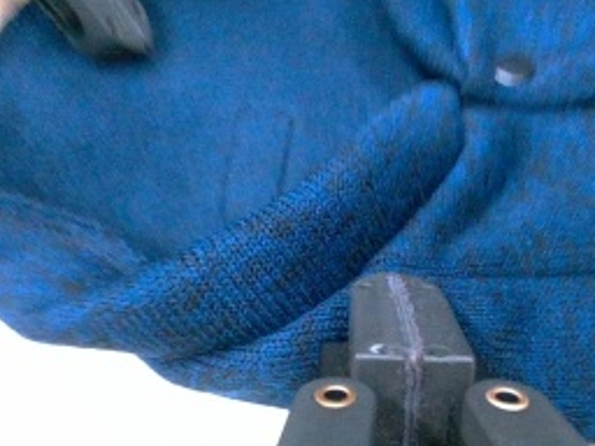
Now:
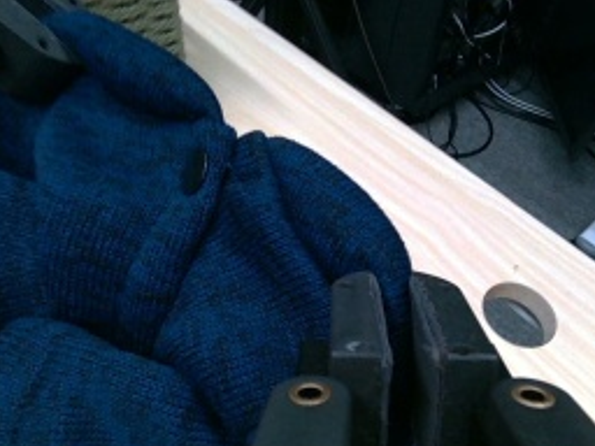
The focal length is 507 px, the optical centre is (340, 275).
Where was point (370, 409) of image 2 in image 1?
on the gripper
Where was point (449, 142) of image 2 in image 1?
out of view
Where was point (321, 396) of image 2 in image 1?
on the gripper
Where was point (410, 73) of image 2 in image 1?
out of view
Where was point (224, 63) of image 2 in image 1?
out of view
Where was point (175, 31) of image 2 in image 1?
out of view
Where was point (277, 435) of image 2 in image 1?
on the gripper
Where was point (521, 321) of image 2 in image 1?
out of view
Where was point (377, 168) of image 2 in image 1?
out of view
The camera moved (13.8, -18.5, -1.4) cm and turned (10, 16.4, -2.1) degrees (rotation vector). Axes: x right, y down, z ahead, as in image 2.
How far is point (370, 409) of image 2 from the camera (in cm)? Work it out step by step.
Same point in image 1: it moves with the camera, so can't triangulate
Depth: about 7.2 cm
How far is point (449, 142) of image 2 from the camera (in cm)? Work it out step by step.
Same point in image 1: out of view, so can't triangulate
Depth: about 163.2 cm
